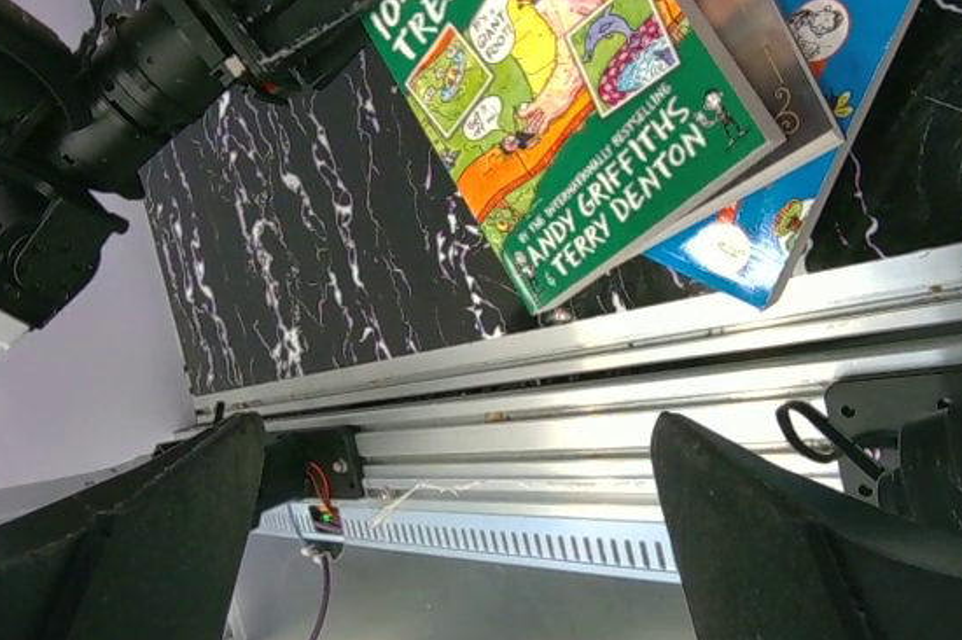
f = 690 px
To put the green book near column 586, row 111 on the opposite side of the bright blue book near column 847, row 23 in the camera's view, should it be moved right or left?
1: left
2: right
2
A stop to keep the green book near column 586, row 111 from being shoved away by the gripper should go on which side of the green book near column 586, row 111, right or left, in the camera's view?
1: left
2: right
2
